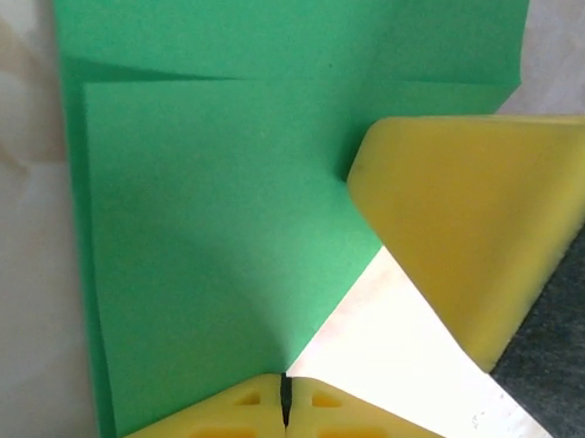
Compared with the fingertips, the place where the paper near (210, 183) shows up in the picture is higher.
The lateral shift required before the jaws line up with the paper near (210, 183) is 12 millimeters left.
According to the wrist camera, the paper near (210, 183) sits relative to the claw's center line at 48 millimeters up.
